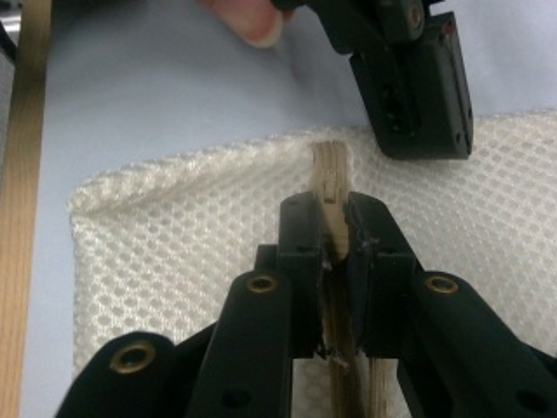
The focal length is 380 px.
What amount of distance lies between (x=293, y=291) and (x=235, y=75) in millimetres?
98

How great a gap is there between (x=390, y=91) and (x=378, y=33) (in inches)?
0.63

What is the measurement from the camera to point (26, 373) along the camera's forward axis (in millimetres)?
110

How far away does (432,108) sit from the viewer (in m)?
0.098

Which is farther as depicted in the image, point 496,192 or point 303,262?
point 496,192

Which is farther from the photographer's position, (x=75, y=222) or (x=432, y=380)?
(x=75, y=222)

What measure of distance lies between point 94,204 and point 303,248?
0.077 meters

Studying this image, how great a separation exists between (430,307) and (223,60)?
0.121 m

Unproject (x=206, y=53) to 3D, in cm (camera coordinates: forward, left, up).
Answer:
(14.8, 2.8, 6.1)

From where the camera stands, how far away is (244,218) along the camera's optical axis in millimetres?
116

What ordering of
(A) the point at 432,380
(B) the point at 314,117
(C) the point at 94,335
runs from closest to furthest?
1. (A) the point at 432,380
2. (C) the point at 94,335
3. (B) the point at 314,117

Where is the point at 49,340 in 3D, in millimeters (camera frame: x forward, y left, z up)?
(112, 67, -38)

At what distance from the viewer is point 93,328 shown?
0.110 m

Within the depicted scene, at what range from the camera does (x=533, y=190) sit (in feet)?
0.393

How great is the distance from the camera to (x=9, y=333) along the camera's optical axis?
5.07 inches

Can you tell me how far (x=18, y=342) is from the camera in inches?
5.04

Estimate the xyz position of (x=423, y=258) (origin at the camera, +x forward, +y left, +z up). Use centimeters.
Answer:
(11.0, -4.3, -1.5)

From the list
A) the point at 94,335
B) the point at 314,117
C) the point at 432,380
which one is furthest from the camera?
the point at 314,117

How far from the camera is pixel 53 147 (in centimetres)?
13.6

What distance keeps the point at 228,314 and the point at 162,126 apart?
3.69 inches

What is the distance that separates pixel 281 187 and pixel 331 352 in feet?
0.156

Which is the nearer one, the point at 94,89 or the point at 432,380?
the point at 432,380

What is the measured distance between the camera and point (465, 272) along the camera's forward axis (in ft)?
0.367
